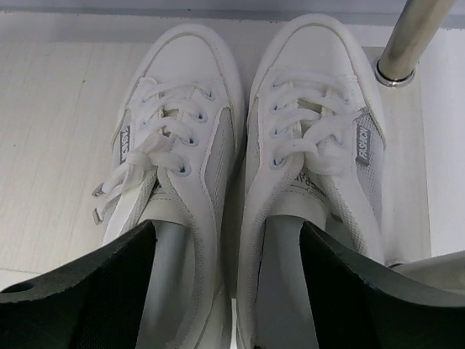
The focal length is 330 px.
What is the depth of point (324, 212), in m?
0.15
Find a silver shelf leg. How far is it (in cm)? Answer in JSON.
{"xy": [412, 33], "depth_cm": 20.3}
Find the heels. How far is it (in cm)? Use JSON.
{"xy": [227, 309], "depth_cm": 17.4}
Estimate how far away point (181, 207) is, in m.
0.15
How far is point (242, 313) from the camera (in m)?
0.14
